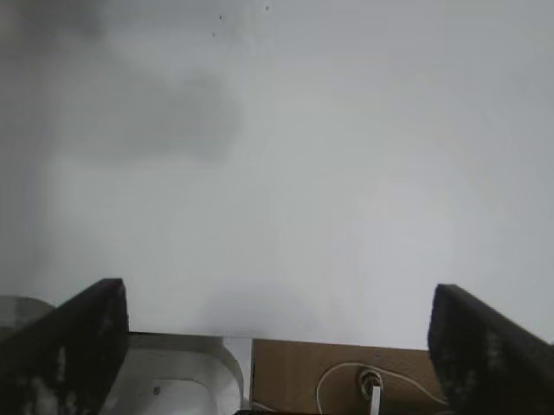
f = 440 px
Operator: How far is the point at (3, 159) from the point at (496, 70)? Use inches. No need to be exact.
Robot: 14 inches
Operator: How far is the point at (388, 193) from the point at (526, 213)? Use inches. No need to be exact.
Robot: 4 inches
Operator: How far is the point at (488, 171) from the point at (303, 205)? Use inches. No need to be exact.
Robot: 5 inches
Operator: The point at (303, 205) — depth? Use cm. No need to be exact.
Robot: 33 centimeters
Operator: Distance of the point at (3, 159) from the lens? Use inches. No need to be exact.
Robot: 13 inches
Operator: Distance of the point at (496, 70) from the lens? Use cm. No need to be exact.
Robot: 32 centimeters
